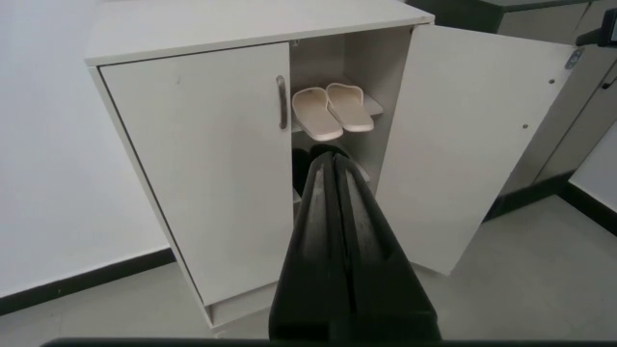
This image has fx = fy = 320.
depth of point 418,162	76 centimeters
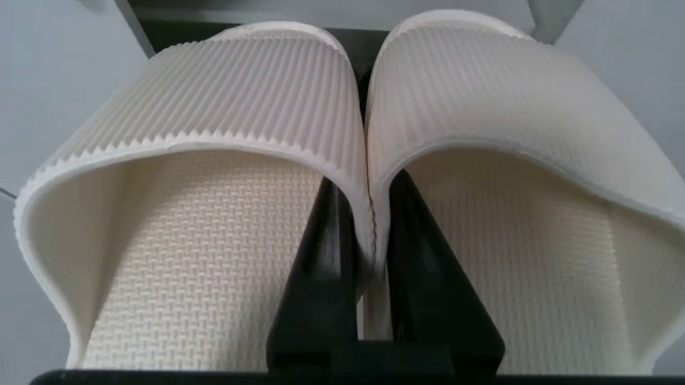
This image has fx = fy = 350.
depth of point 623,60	20 centimeters
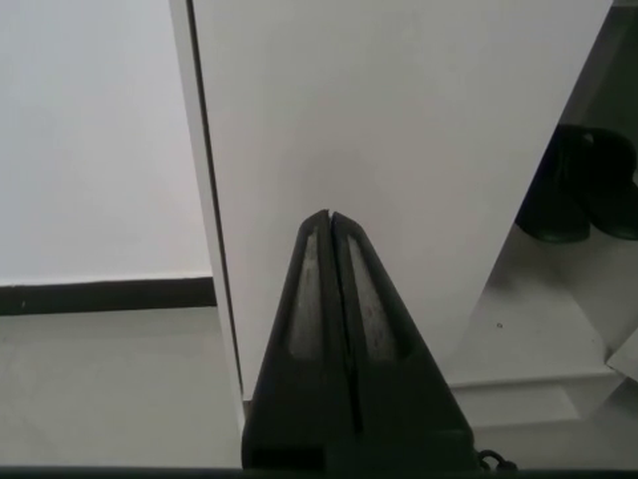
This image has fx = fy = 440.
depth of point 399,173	35 centimeters
